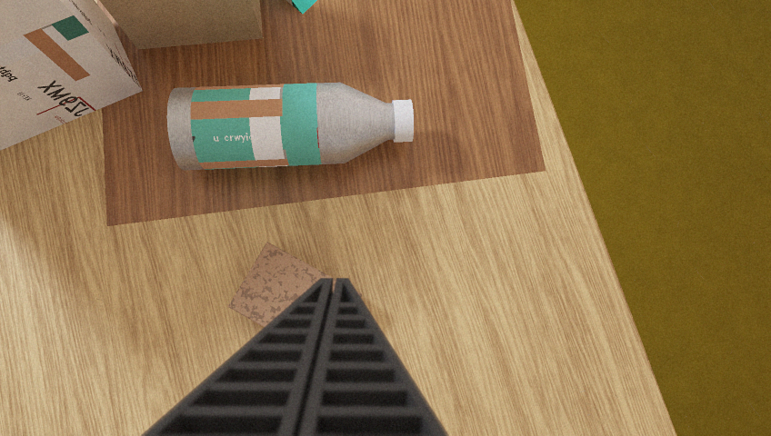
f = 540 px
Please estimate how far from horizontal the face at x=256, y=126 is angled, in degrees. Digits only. 22
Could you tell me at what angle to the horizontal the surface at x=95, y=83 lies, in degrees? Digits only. 90
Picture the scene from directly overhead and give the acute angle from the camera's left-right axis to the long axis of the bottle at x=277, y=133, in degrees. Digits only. 3
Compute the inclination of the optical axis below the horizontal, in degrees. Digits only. 78
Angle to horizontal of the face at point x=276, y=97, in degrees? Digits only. 20
